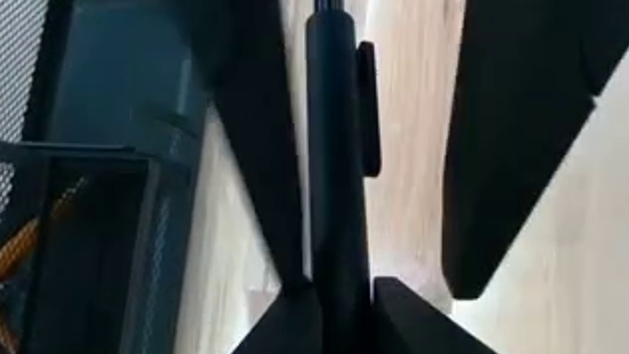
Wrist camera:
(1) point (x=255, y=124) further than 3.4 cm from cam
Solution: Yes
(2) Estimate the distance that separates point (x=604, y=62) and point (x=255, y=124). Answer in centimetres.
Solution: Best guess: 4 cm.
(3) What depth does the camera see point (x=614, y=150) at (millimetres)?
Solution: 232 mm, roughly.
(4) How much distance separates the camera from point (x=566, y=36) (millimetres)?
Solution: Close to 78 mm.
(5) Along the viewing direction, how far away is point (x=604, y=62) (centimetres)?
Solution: That's 8 cm.
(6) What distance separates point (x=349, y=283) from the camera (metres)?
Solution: Looks like 0.10 m.
